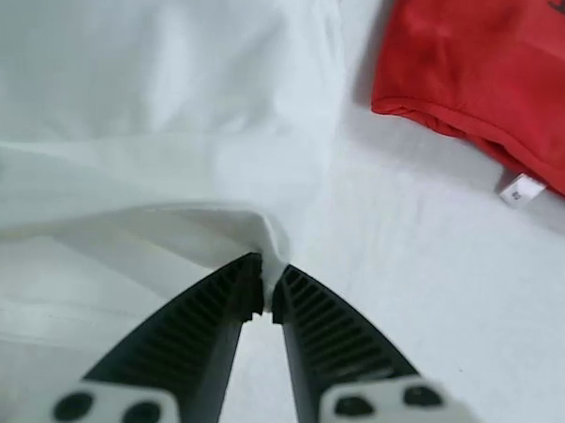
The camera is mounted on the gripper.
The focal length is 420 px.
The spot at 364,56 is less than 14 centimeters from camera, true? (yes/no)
No.
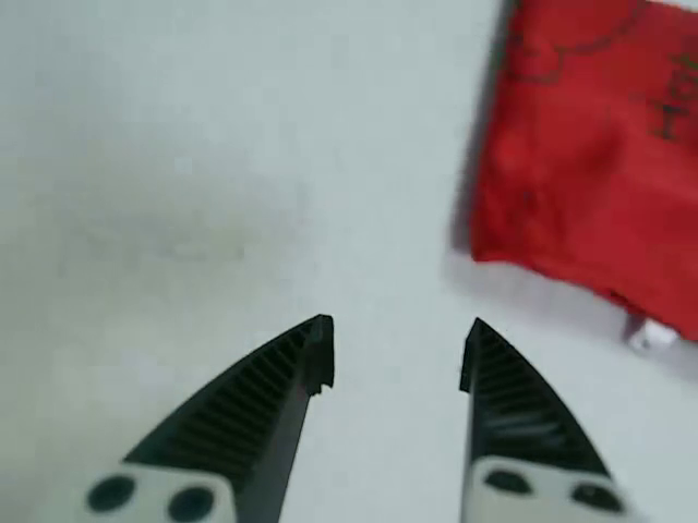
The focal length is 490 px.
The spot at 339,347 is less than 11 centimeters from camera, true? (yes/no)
No.
